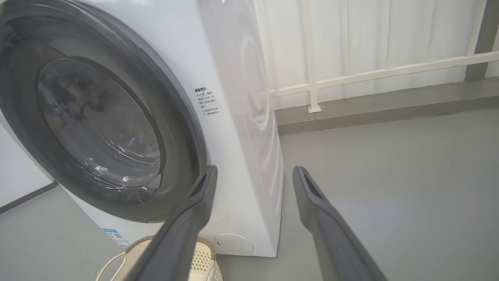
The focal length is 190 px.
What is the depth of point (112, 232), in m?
0.652
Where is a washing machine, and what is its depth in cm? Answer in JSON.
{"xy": [135, 93], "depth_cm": 31.7}
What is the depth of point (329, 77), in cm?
114.5
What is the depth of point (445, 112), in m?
0.927
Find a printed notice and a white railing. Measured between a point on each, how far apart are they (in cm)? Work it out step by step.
Printed notice: pixel (205, 96), depth ≈ 31.3 cm
White railing: pixel (290, 90), depth ≈ 119.6 cm
Offset across the image ≈ 45.8 cm
Depth offset = 119.6 - 31.3 = 88.3 cm
Straight-line distance = √(offset across the image² + depth offset²) = √(45.8² + 88.3²) = 99.5 cm
